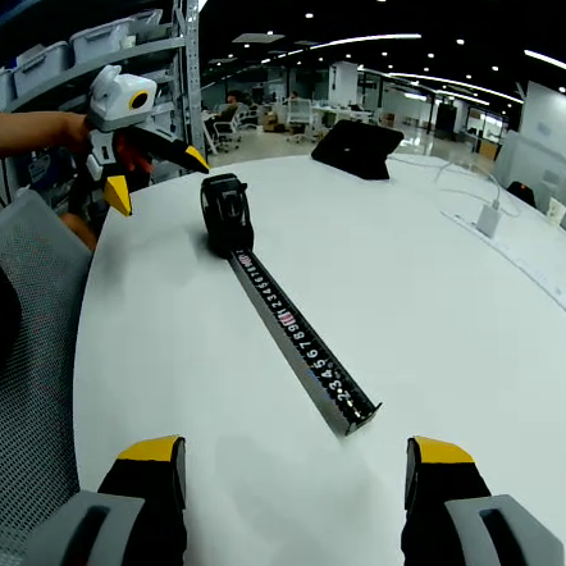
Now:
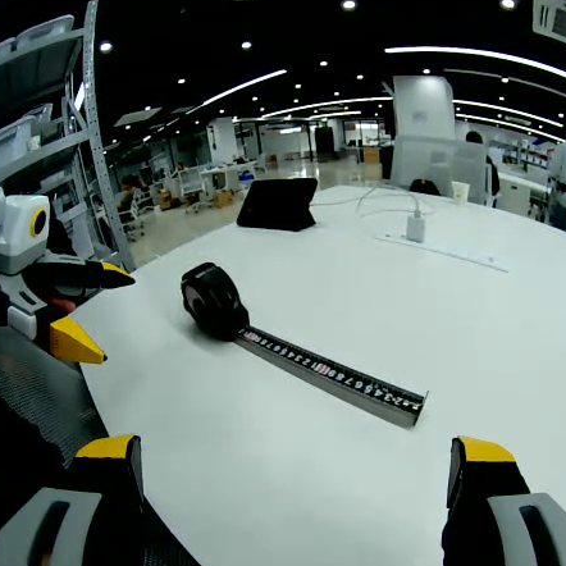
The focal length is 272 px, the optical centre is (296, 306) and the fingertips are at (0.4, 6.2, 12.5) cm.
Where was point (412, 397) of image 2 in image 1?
[361, 399]
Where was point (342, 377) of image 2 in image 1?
[301, 336]
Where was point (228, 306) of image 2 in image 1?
[232, 221]
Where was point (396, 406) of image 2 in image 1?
[336, 401]
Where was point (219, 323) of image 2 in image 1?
[220, 236]
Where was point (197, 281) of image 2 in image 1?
[210, 187]
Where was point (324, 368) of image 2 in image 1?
[289, 318]
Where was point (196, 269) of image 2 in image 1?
[216, 177]
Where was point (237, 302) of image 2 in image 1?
[245, 221]
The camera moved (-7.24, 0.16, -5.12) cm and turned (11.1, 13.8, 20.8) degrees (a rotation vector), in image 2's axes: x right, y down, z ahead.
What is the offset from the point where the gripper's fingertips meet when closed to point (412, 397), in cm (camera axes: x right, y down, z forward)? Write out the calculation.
Match in image 1: (361, 399)
Lens distortion: too large to triangulate
Depth: about 21.2 cm
Right of the camera: about 10.1 cm
Down from the camera: about 7.9 cm
From the fingertips = (right, down, depth) - fingertips = (10.1, 7.9, 21.2) - (0.4, 6.2, 12.5) = (9.7, 1.7, 8.7) cm
Between the fingers? no
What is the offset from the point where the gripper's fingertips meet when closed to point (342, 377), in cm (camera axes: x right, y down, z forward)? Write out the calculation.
Match in image 1: (301, 336)
Lens distortion: small
With the camera's turn undone = (301, 336) rotated by (-11.1, -13.8, -20.8) degrees = (256, 400)
Shift in x = 256 - 342 = -86 px
Pixels from centre = 256 - 296 = -40 px
Depth = (focal length * move right - pixels from centre * move ahead) / shift = (272 * (-7.24) - (-40) * (-5.12)) / (-86) = (-1969.28 - 204.8) / (-86) = -2174.08 / (-86) = 25.3 cm
Right of the camera: about 4.4 cm
Down from the camera: about 6.8 cm
From the fingertips = (right, down, depth) - fingertips = (4.4, 6.8, 25.3) - (0.4, 6.2, 12.5) = (4.0, 0.6, 12.8) cm
Between the fingers? no
